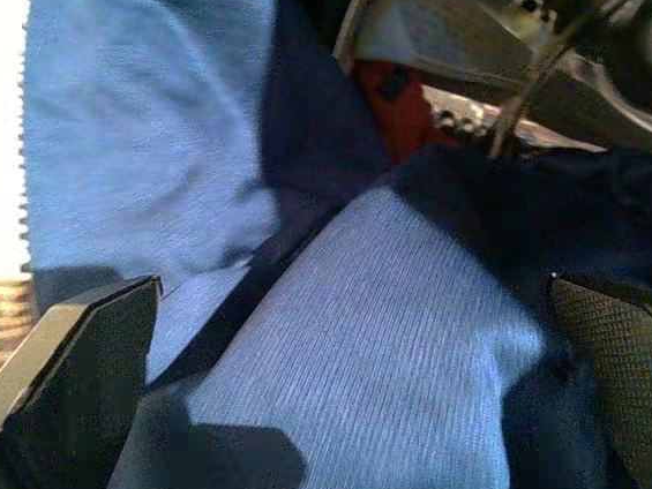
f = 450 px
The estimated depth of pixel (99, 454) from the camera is 0.077 m.
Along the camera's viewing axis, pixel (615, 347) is 0.085 m out.
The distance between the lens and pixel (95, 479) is 0.075 m.
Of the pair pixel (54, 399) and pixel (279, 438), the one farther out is pixel (279, 438).
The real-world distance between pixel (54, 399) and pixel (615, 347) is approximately 0.096 m.
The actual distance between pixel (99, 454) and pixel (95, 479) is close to 0.004 m.
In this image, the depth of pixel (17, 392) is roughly 0.059 m.
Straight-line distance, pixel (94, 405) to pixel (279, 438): 0.036 m.
